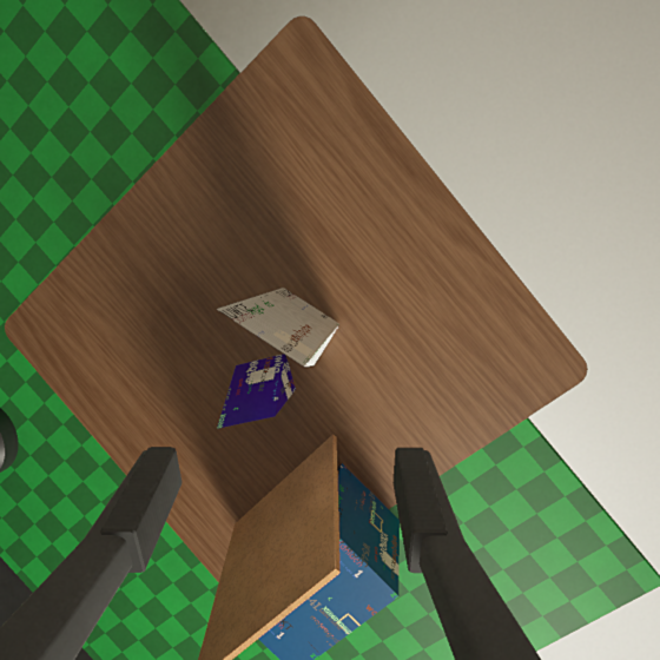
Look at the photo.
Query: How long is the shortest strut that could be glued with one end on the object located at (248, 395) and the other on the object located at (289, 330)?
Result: Roughly 6 mm
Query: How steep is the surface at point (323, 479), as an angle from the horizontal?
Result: Roughly 77 degrees
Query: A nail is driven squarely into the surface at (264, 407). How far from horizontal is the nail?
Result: Roughly 27 degrees
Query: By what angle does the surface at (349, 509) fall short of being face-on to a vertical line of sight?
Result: Roughly 90 degrees
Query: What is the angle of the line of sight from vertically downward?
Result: Roughly 14 degrees
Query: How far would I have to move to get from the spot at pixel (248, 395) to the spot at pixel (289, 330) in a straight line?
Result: Roughly 110 mm
